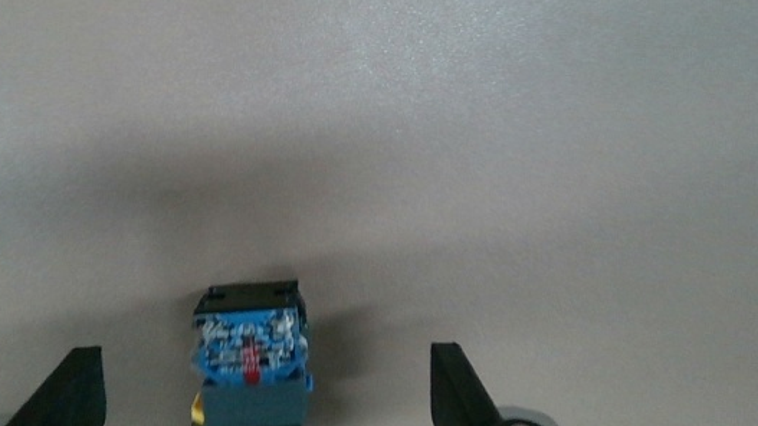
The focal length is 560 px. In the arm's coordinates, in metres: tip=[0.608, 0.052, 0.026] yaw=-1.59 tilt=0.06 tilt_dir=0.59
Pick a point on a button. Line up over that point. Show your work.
Button: at (253, 380)
Going straight down, the gripper lands at: (269, 344)
Offset right in the image ≈ -0.005 m
Offset up in the image ≈ -0.011 m
Image right, in the arm's axes = (cos(yaw), sin(yaw)) = (cos(-1.59), sin(-1.59)) = (-0.019, -1.000)
Image up, in the arm's axes = (-sin(yaw), cos(yaw)) = (1.000, -0.019)
Move = offset right * image right + offset up * image up = -0.005 * (-0.019, -1.000) + (-0.011) * (1.000, -0.019) = (-0.011, 0.005) m
Target = tip + move = (0.608, 0.052) + (-0.011, 0.005) = (0.597, 0.057) m
Length of the move = sqrt((-0.011)^2 + 0.005^2) = 0.012 m
Lined up before moving (within 0.02 m)? 0.012 < 0.02, so yes
